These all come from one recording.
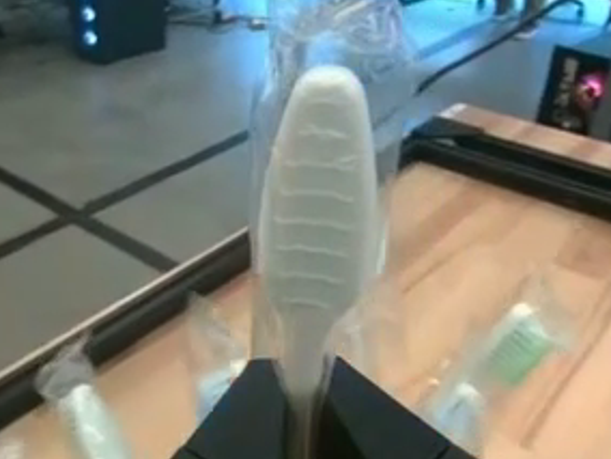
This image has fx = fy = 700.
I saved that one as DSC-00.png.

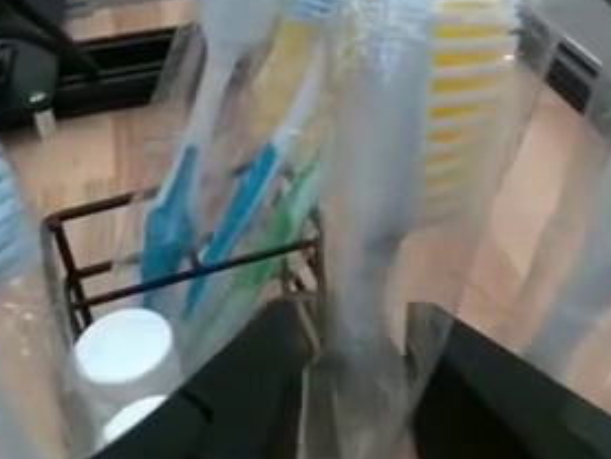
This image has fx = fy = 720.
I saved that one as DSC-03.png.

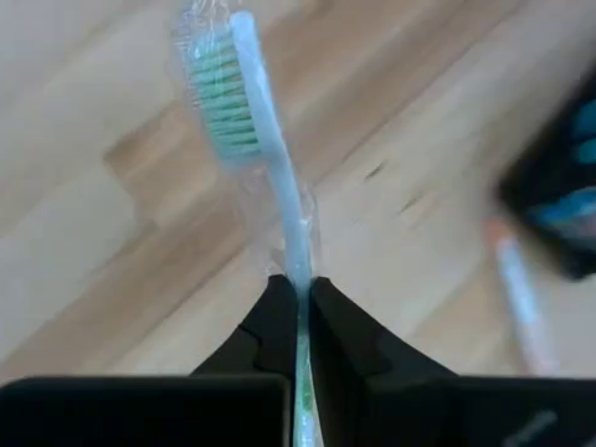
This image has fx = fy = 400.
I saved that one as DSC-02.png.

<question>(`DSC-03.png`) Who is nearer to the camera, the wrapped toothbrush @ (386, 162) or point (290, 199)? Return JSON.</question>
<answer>{"estimate": "wrapped toothbrush @ (386, 162)"}</answer>
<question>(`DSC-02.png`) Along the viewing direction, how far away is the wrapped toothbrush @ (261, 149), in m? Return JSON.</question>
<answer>{"estimate_m": 0.12}</answer>
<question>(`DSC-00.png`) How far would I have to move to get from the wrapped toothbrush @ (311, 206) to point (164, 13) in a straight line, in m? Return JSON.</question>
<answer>{"estimate_m": 3.97}</answer>
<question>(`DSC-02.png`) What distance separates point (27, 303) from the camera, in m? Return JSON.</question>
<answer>{"estimate_m": 0.17}</answer>
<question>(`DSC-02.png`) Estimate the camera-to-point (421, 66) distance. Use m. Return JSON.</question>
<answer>{"estimate_m": 0.23}</answer>
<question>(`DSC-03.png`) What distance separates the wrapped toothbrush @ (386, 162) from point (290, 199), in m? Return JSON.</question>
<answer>{"estimate_m": 0.11}</answer>
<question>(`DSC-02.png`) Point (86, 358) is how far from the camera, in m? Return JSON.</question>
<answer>{"estimate_m": 0.18}</answer>
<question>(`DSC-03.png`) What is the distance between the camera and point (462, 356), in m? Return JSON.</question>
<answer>{"estimate_m": 0.08}</answer>
